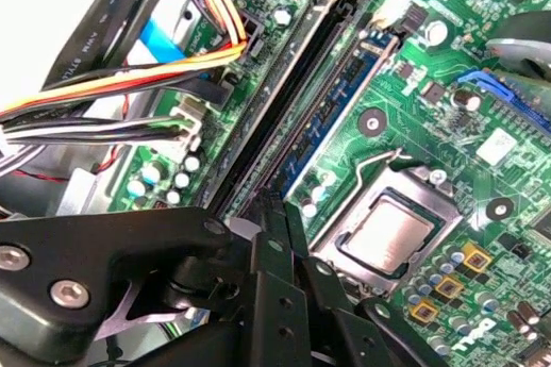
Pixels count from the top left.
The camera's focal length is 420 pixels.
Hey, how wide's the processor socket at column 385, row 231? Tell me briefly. The width of the processor socket at column 385, row 231 is 5.6cm.
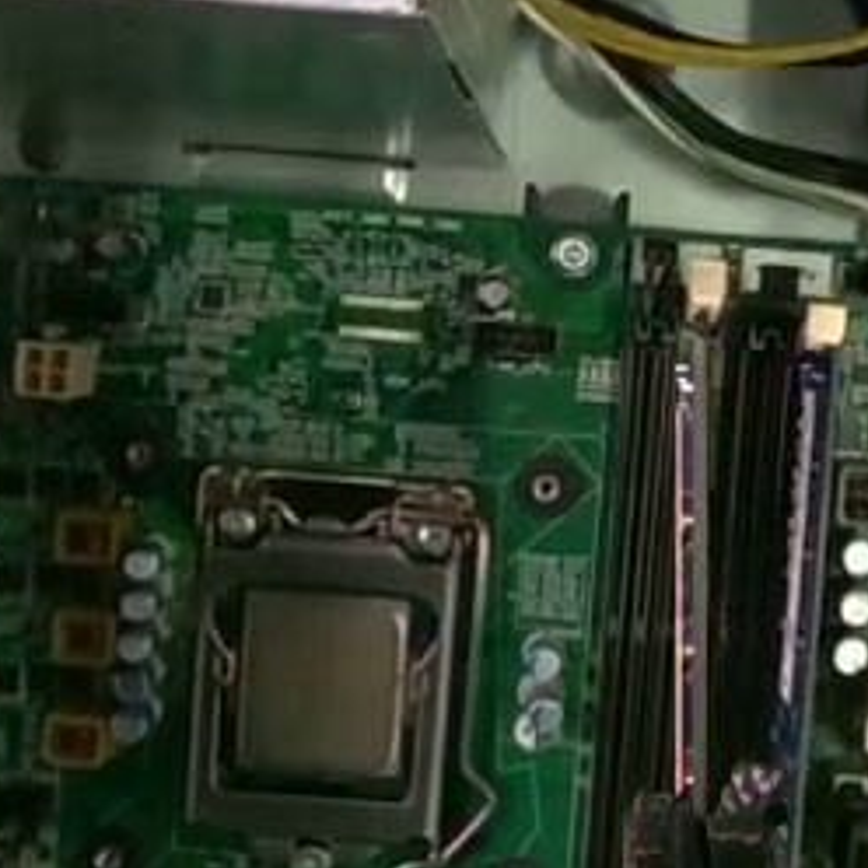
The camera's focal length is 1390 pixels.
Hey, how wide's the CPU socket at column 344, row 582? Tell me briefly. The width of the CPU socket at column 344, row 582 is 5.0cm.
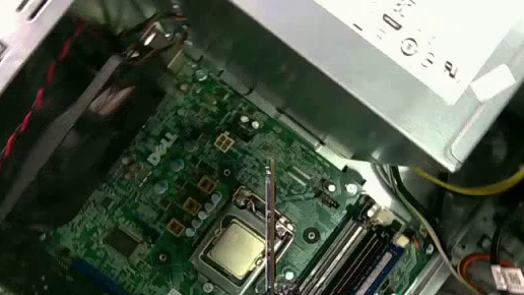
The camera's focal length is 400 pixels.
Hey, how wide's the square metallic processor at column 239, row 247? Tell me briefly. The width of the square metallic processor at column 239, row 247 is 2.9cm.
